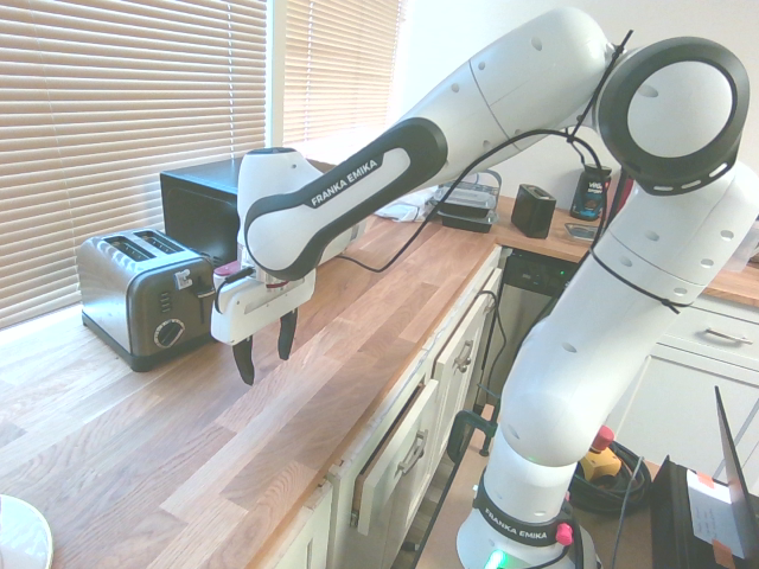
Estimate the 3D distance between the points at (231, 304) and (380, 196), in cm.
26.8
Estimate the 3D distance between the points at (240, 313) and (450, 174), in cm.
33.9
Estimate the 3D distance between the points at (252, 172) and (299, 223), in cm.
14.5
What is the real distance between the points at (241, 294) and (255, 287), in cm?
2.8
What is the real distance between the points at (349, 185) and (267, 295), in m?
0.271
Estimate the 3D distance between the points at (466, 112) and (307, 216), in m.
0.192
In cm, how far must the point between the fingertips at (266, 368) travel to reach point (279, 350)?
4.2
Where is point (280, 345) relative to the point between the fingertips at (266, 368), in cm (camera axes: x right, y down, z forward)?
1.8, -3.3, 2.5
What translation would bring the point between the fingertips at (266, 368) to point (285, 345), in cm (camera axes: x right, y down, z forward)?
2.7, -3.4, 2.0
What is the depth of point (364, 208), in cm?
48.4
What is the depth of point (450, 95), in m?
0.462
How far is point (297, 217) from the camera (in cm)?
50.4
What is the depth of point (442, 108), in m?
0.461
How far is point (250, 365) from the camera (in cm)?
70.8
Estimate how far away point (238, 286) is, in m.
0.640
